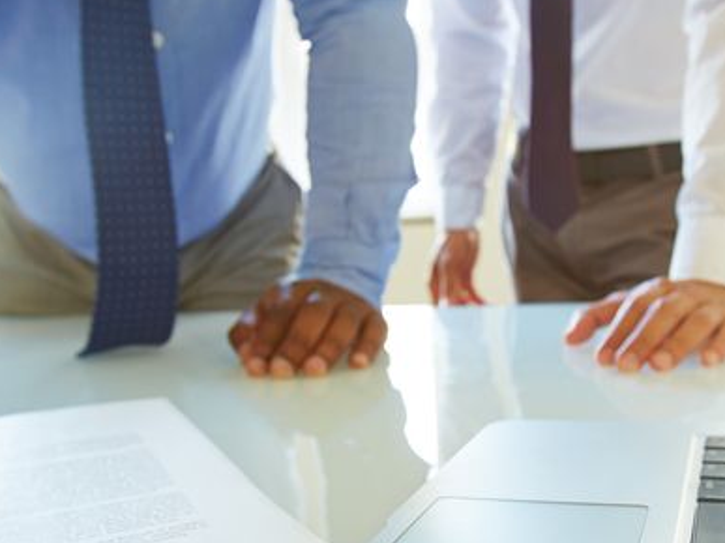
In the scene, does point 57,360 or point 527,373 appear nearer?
point 527,373

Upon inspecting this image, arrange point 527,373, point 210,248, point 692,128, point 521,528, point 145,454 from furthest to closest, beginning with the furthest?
point 210,248 → point 692,128 → point 527,373 → point 145,454 → point 521,528

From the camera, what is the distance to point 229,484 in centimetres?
45

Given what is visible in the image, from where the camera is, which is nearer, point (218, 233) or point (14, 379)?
point (14, 379)

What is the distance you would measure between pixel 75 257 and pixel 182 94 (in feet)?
0.91

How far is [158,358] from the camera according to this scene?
85 cm

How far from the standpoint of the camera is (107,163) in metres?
0.87

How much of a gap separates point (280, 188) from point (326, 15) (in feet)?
1.12

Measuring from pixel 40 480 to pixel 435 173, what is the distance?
115cm

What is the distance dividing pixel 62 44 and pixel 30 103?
94 millimetres

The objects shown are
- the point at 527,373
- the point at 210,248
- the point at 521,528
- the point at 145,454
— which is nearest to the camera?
the point at 521,528

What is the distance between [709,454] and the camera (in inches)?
16.5

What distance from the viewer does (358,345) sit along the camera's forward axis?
0.79 metres

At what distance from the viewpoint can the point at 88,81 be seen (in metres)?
0.87

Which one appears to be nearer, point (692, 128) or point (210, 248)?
point (692, 128)

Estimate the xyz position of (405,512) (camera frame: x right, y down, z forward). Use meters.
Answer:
(0.02, 0.10, 0.37)

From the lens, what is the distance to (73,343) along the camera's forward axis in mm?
966

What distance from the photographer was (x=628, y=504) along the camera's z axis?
36 cm

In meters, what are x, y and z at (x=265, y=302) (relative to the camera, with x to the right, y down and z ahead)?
(-0.09, 0.03, 0.85)

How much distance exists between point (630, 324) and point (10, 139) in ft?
2.67

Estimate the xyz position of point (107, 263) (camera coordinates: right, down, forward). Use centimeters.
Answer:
(-23, -1, 85)

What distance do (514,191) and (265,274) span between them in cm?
47

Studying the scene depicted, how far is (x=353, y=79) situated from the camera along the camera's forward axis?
1.01m
